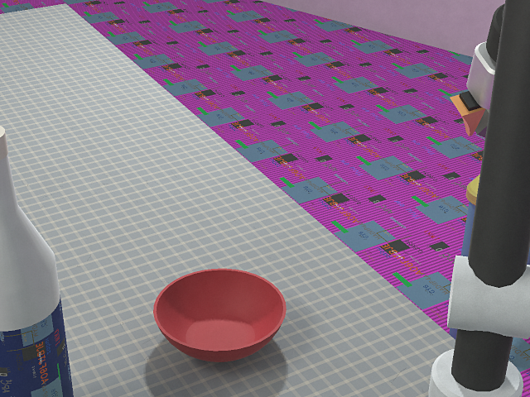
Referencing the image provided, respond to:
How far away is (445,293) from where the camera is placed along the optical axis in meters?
2.24

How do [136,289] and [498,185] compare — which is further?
[136,289]

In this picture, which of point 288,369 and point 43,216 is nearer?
point 288,369

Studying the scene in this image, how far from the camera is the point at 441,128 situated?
3037 mm

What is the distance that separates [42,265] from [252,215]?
458 mm

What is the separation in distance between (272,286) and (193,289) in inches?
3.33

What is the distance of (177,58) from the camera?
3.54 meters

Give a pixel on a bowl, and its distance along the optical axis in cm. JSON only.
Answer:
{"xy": [219, 313], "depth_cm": 93.8}

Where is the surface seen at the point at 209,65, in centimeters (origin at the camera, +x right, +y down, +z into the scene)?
(-21.4, -51.8, 348.2)

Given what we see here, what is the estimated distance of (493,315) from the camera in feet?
2.45

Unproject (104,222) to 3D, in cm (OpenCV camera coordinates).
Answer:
(-19.7, 2.9, 109.7)

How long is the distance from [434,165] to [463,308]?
2108 mm

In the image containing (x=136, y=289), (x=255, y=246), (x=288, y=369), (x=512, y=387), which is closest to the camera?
(x=512, y=387)

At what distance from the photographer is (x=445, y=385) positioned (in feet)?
2.65

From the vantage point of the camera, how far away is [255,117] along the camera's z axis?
309.0 cm

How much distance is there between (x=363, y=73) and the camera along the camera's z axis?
343.7 cm

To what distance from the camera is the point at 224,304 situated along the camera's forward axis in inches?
37.08

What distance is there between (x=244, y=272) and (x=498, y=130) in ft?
1.11
